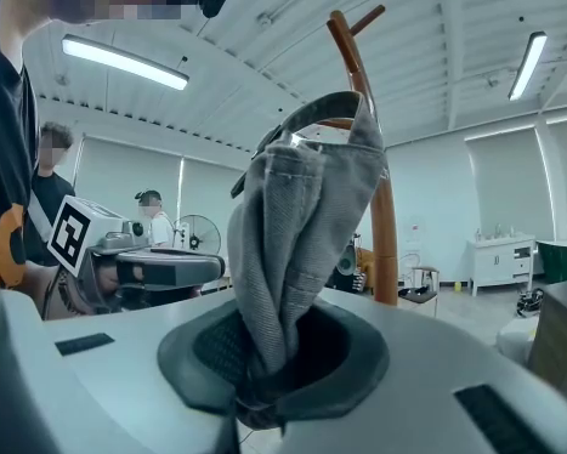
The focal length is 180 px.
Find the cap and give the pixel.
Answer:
(302, 223)

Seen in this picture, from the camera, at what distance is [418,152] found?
3.05 metres

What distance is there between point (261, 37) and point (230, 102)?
1140 millimetres

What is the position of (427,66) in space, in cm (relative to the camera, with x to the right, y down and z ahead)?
(187.7, -190.9, 138.6)

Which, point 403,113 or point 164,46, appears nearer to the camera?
point 164,46

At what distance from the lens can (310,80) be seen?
1913 millimetres

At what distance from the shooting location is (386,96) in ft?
6.99

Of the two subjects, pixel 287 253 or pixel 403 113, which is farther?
pixel 403 113

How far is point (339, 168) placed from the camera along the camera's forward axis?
7.4 centimetres

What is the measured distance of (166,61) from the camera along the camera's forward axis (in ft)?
4.10

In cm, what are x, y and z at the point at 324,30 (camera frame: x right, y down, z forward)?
(43.1, -188.3, 114.2)

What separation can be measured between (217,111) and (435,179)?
13.630ft

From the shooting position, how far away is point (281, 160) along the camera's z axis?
0.07 meters

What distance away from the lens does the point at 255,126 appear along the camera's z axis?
294.0 centimetres

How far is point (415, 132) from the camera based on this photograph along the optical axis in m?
2.91

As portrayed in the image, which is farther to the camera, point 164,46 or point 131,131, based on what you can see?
point 131,131

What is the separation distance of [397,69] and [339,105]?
9.086 feet

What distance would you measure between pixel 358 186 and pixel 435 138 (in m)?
4.37
